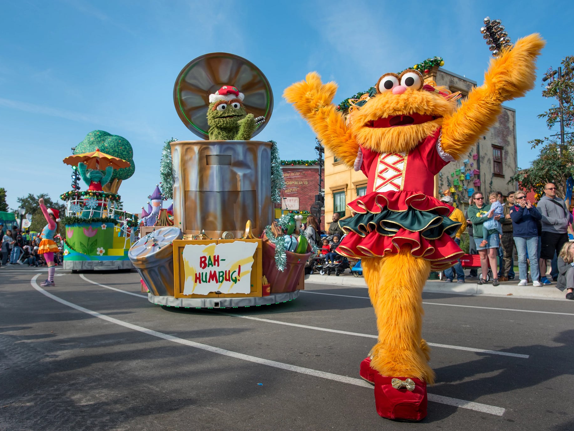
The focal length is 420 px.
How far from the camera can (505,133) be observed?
20184 millimetres

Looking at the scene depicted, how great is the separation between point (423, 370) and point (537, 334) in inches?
106

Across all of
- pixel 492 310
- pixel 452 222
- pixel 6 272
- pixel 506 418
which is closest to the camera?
pixel 506 418

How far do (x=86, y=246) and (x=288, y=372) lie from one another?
565 inches

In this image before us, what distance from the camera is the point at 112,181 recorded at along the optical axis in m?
22.1

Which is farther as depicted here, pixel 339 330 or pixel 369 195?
pixel 339 330

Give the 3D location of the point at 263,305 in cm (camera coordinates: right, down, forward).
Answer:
(-37, 139, 657)

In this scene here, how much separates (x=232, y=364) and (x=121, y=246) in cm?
1450

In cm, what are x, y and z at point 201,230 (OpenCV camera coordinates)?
(-131, 23, 652)

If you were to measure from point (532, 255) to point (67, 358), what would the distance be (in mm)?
7661

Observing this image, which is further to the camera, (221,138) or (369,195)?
(221,138)

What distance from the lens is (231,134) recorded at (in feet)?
23.2

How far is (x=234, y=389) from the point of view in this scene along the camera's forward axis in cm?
302

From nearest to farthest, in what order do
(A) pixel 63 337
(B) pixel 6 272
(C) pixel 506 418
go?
1. (C) pixel 506 418
2. (A) pixel 63 337
3. (B) pixel 6 272

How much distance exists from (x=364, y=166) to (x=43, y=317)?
17.0 feet

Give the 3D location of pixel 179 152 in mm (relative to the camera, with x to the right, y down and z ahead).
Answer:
(-1658, -971, 6559)

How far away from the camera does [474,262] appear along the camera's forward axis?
9251 mm

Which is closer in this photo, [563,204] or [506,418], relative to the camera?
[506,418]

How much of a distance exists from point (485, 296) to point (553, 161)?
9655 mm

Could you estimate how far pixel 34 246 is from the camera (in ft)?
72.0

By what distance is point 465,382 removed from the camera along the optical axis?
3.12 meters

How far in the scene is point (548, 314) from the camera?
560 cm

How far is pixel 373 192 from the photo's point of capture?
10.8ft
